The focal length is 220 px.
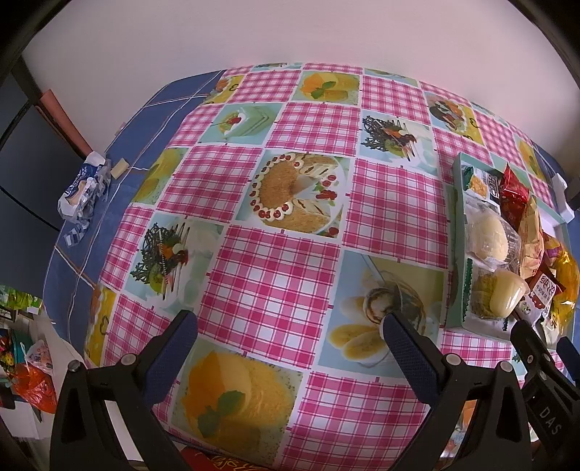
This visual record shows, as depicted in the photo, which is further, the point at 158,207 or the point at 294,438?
the point at 158,207

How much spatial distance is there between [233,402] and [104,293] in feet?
0.756

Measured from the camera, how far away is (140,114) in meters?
0.423

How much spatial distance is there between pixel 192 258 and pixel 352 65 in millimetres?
487

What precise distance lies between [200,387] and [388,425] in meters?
0.185

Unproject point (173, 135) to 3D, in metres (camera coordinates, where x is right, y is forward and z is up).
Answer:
(-0.213, 0.335, 0.210)

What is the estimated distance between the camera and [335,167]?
256mm

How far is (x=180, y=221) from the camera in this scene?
0.837ft

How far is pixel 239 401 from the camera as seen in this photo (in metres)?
0.170

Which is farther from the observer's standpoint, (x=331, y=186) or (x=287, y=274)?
(x=331, y=186)

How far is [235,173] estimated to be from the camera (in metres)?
0.274

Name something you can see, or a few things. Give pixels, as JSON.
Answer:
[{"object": "crumpled blue-and-white wrapper", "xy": [83, 188]}]

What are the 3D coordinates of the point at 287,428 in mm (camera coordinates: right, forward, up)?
(-1, 155, -164)

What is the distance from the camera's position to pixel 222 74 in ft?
1.318

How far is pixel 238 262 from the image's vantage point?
0.738 feet

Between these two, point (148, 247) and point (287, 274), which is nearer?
point (287, 274)

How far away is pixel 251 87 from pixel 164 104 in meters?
0.250

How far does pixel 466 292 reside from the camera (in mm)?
172
